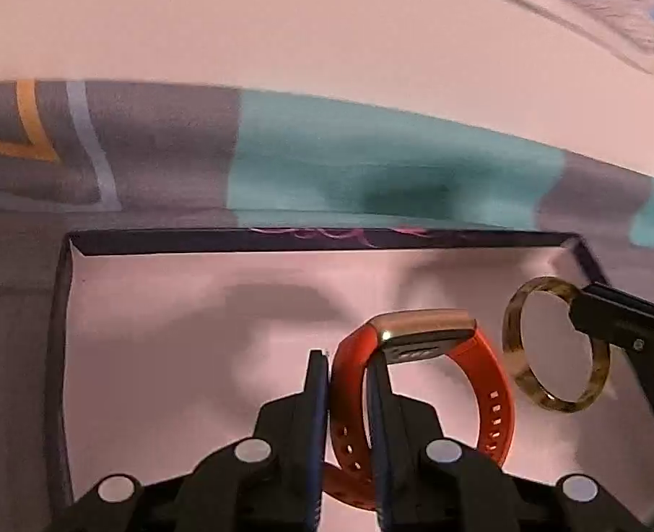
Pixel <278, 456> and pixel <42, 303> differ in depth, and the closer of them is pixel <278, 456>.
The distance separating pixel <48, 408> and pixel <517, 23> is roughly 12.0 inches.
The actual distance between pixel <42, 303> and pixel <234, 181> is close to 5.1 inches.
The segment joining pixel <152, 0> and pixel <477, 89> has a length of 8.0 inches.
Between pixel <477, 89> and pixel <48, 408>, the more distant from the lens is pixel <477, 89>.
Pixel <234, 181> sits 9.8 inches from the camera.
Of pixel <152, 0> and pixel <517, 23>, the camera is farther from pixel <517, 23>.
